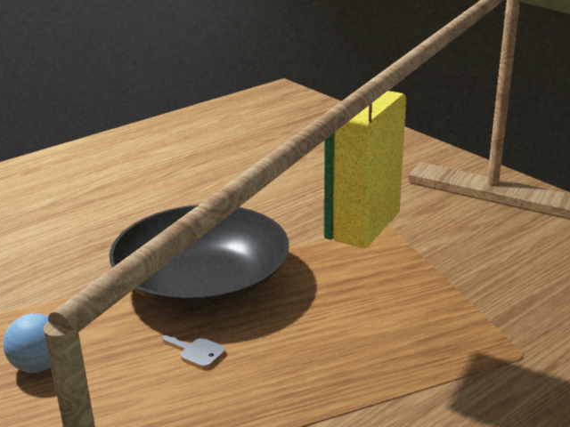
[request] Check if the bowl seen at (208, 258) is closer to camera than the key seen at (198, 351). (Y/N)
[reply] N
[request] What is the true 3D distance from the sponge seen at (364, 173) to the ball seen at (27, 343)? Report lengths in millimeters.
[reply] ~249 mm
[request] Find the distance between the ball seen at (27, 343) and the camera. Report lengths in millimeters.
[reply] ~551 mm
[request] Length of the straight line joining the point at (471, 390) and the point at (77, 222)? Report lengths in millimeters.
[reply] ~392 mm
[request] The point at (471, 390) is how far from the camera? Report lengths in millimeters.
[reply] ~548 mm
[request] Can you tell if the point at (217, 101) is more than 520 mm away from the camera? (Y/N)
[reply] Y
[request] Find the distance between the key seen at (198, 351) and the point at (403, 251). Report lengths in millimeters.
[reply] ~210 mm
